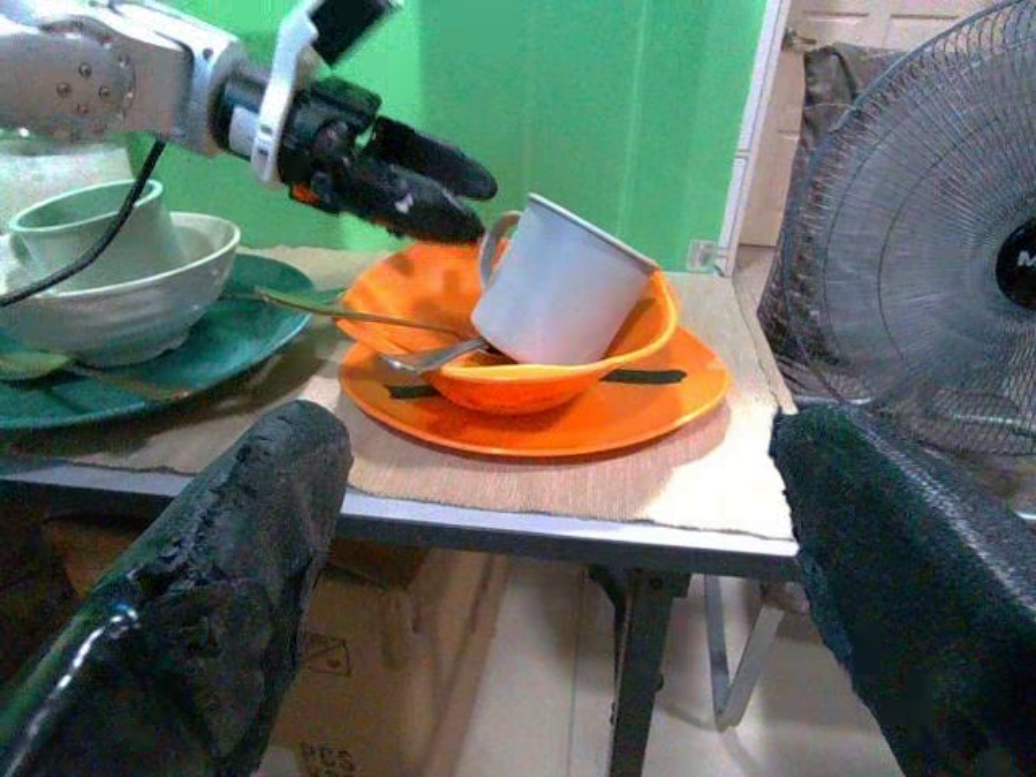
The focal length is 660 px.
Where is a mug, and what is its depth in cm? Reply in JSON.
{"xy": [567, 284], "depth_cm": 34.0}
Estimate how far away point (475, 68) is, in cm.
53.6
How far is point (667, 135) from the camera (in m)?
0.536
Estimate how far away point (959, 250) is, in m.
0.621
